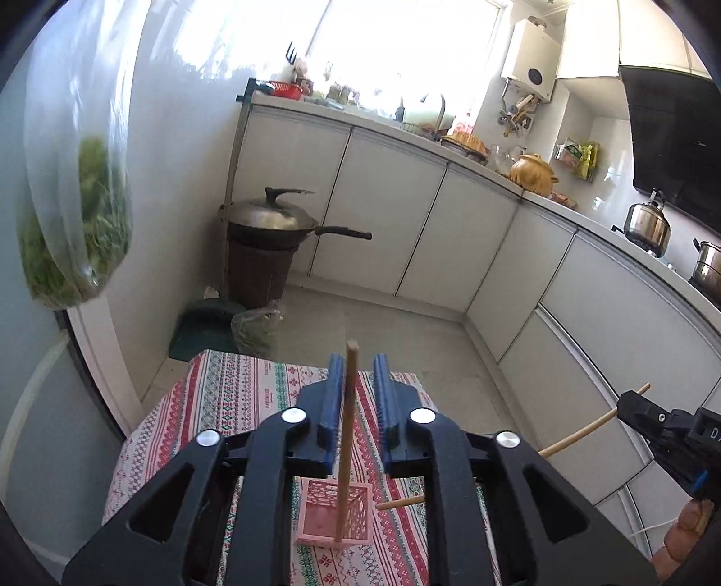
What's the distance from my viewpoint to the spot at <289, 287>? (in mm) 1207 millimetres
Can you tell how far the spot at <383, 427> is from the camera? (in mm) 75 millimetres
Estimate how far from the lens the spot at <380, 66> is. (in mm) 1200 millimetres
distance from camera to the spot at <479, 289>? (in mm) 1294 millimetres
